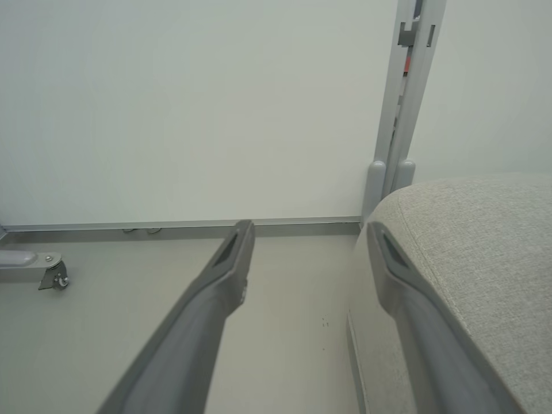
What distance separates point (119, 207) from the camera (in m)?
0.706

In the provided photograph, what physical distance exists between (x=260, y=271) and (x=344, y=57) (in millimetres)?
489

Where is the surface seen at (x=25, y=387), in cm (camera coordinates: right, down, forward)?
(-44.2, 31.9, 51.0)

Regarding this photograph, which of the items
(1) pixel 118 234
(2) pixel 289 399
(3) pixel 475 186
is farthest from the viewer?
(1) pixel 118 234

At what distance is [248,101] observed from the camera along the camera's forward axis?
1.794ft

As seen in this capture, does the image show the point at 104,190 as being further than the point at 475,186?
Yes

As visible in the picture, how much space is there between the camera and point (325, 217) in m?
0.708

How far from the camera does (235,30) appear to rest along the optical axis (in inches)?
18.79

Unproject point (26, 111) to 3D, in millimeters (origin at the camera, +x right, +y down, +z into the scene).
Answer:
(-486, -186, 571)

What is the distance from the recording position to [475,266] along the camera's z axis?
0.765 feet

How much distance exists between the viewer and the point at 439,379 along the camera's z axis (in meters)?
0.055

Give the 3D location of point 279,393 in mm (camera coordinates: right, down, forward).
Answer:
(7, 311, 469)

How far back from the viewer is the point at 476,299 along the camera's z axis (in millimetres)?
214

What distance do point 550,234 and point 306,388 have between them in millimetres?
418

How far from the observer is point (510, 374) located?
0.559 feet

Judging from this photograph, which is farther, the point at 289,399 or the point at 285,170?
the point at 285,170

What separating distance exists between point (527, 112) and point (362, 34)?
38.7 centimetres

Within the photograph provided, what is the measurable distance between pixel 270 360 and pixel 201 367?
0.507m

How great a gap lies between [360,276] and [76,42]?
603 millimetres

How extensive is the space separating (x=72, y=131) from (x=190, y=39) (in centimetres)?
31.5

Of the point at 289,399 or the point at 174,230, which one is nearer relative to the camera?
the point at 289,399

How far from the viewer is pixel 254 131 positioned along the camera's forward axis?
0.582m

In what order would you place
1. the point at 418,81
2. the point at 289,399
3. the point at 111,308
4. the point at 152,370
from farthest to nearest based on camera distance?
the point at 111,308 > the point at 418,81 > the point at 289,399 > the point at 152,370
